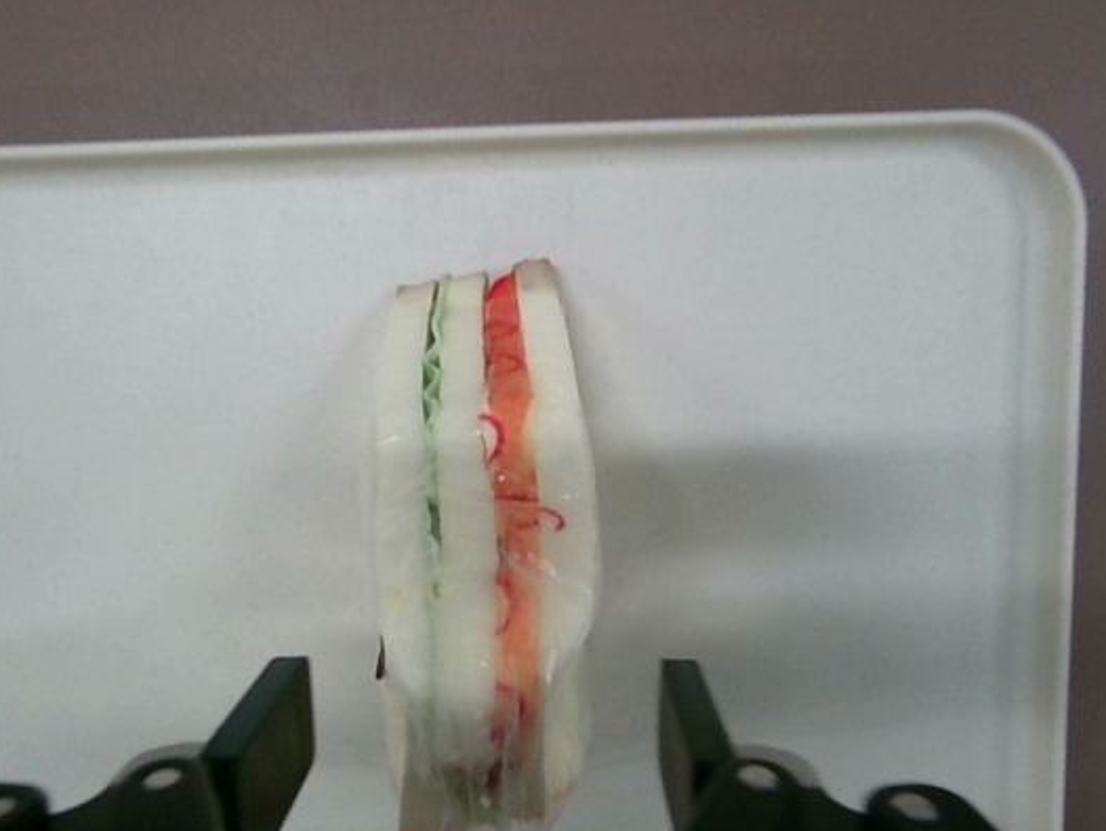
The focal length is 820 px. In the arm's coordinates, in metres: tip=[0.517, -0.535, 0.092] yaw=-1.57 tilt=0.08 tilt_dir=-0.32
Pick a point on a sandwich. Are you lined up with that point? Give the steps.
Sandwich: at (486, 562)
Where the gripper would land: (491, 675)
Offset right in the image ≈ -0.001 m
Offset up in the image ≈ 0.023 m
Image right, in the arm's axes = (cos(yaw), sin(yaw)) = (cos(-1.57), sin(-1.57)) = (0.001, -1.000)
Image up, in the arm's axes = (-sin(yaw), cos(yaw)) = (1.000, 0.001)
Move = offset right × image right + offset up × image up = -0.001 × (0.001, -1.000) + 0.023 × (1.000, 0.001) = (0.023, 0.001) m
Goal = tip + move = (0.517, -0.535) + (0.023, 0.001) = (0.540, -0.534) m
Length of the move = √(0.023² + 0.001²) = 0.023 m
Lined up (within 0.02 m)? 0.023 ≥ 0.02, so no
